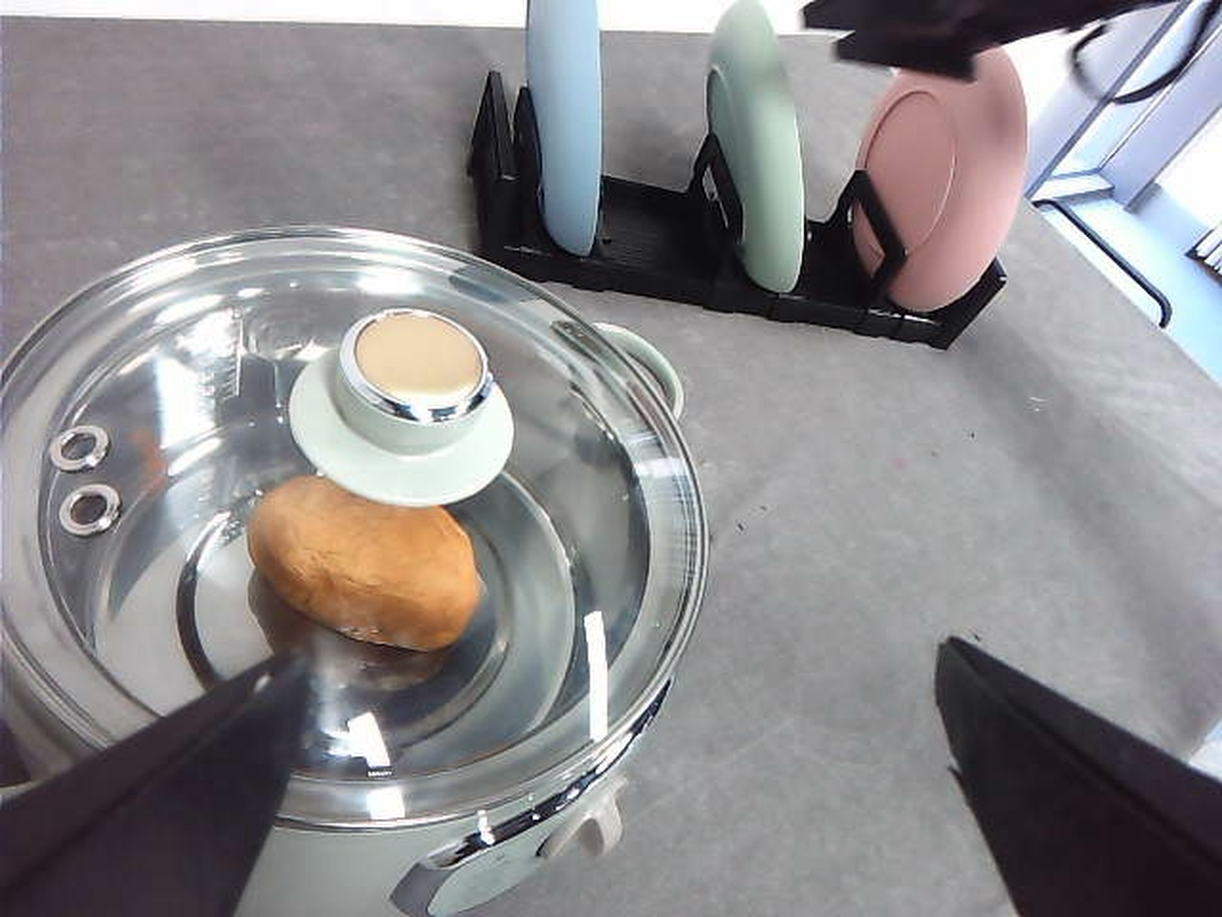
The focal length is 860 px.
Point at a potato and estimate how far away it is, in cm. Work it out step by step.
Location: (384, 574)
Opposite edges: (248, 534), (477, 594)
Size in pixels = √((477 − 248)² + (594 − 534)²) = 237 px
Real size ≈ 9.1 cm
Depth = focal length × real size ÷ size in pixels = 860 × 9.1 ÷ 237 = 33.0 cm
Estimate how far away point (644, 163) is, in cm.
76.5
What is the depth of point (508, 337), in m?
0.39
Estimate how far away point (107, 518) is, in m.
0.32
